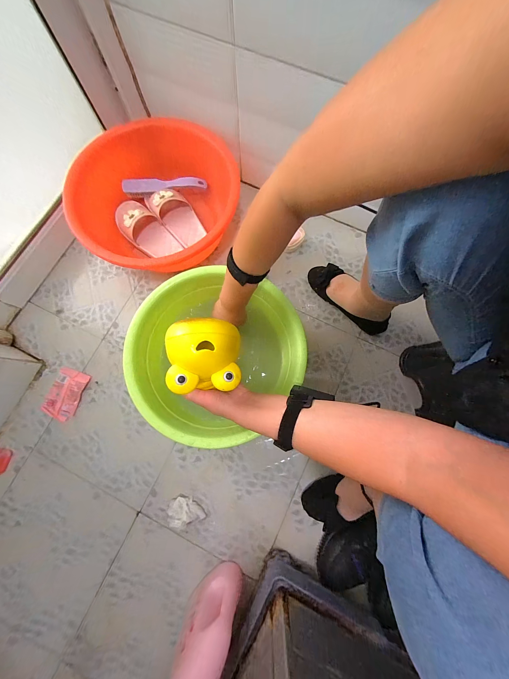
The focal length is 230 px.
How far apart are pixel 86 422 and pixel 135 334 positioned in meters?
0.29

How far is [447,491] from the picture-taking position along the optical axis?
187 millimetres

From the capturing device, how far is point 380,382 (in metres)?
0.60

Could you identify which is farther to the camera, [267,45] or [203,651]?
[267,45]

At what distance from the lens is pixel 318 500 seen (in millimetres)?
523

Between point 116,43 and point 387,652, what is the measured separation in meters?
1.27

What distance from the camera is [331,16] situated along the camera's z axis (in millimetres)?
361

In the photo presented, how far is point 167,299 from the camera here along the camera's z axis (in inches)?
20.03

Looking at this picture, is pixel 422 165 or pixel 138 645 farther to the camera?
pixel 138 645

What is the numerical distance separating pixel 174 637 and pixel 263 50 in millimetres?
1162

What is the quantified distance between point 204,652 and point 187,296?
620 millimetres

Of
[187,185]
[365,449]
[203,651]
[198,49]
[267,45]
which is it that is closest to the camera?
[365,449]

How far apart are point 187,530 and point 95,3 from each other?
1079 millimetres

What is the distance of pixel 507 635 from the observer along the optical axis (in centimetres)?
13.7

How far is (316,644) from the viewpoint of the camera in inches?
14.19

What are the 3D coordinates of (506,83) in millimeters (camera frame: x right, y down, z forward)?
(122, -124, 114)

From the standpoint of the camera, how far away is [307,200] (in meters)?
0.25

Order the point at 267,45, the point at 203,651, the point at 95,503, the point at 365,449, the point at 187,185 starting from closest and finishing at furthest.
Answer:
the point at 365,449, the point at 203,651, the point at 267,45, the point at 95,503, the point at 187,185

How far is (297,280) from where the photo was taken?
0.66 metres

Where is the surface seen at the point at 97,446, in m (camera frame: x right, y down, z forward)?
(-0.381, 0.260, 0.569)

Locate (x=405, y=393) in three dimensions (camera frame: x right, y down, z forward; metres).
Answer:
(0.378, 0.134, 0.586)

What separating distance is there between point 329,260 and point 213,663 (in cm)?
83.7
